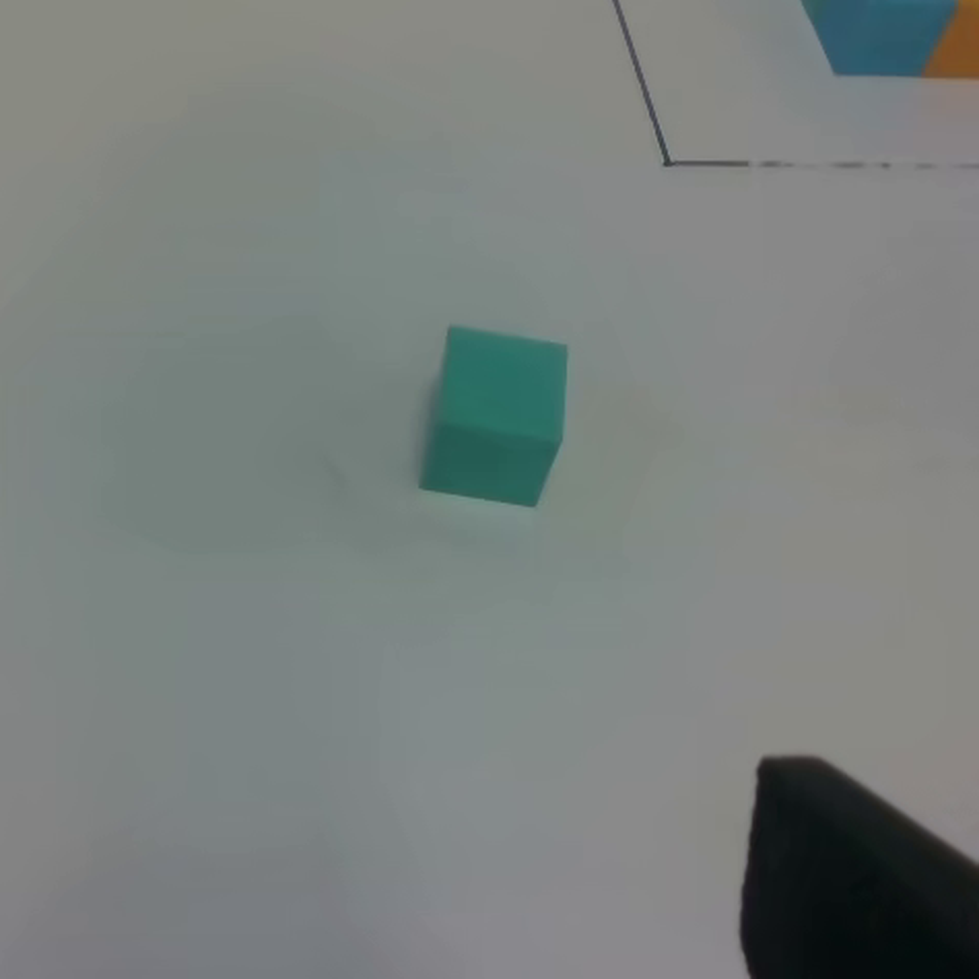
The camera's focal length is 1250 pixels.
- Planning a pinch grasp on the teal-green cube at 495,415: how wide is it?
[a] 73mm [b] 41mm
- b
